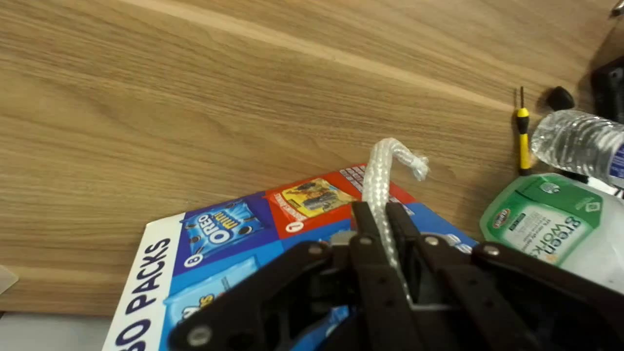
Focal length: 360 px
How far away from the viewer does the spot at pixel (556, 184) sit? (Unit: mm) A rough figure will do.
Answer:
389mm
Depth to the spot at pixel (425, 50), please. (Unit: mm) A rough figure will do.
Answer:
357mm
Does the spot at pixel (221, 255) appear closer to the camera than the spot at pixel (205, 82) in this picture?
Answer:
Yes
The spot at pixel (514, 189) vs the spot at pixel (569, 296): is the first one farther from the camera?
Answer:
Yes
